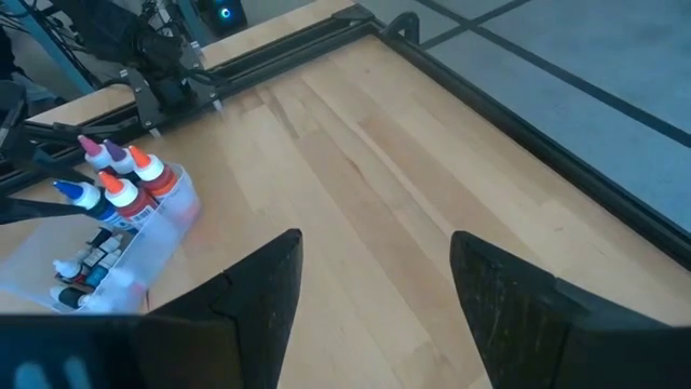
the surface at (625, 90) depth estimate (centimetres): 172
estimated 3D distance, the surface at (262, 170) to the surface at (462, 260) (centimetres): 42
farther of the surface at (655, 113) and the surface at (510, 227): surface at (655, 113)
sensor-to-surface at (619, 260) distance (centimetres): 34
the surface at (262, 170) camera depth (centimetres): 48
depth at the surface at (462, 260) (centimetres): 10
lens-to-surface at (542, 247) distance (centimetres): 36
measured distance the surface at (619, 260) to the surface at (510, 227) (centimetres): 10
